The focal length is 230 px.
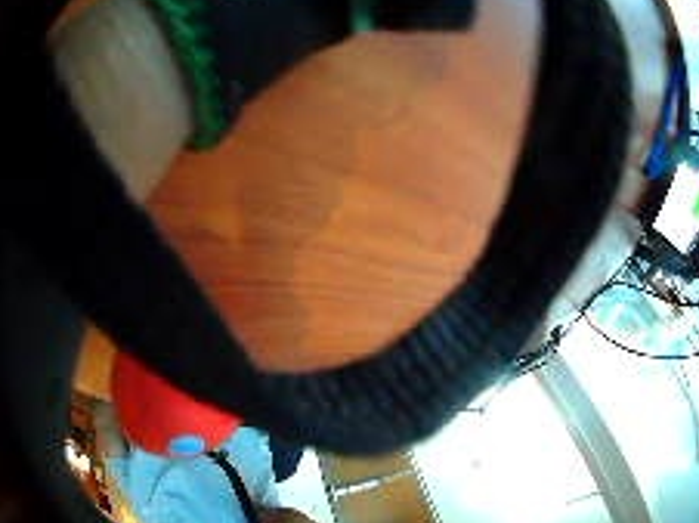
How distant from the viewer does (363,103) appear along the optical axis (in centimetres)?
6.8

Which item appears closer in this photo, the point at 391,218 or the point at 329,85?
the point at 329,85

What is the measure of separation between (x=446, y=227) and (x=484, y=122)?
5.2cm

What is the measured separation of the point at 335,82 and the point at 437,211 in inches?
2.68

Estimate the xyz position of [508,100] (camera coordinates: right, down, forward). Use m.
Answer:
(0.065, -0.072, 0.073)

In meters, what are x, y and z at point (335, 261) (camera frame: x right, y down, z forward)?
(-0.006, 0.000, 0.103)

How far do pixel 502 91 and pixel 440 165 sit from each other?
0.147ft

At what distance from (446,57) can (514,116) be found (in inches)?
1.76

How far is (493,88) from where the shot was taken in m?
0.070

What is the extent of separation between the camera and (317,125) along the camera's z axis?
0.070m

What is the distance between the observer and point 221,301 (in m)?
0.098

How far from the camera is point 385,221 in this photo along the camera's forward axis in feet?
0.319

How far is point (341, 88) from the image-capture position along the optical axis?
0.210 ft

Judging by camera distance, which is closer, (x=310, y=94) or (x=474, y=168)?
(x=310, y=94)

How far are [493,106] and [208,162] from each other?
0.361 feet

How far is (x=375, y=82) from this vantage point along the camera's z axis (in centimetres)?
6.4

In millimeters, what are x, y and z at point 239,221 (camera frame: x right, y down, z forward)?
(-40, -14, 82)

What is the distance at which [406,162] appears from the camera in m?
0.084

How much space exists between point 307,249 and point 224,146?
49 millimetres

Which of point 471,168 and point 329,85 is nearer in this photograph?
point 329,85

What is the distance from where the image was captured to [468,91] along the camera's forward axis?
69mm
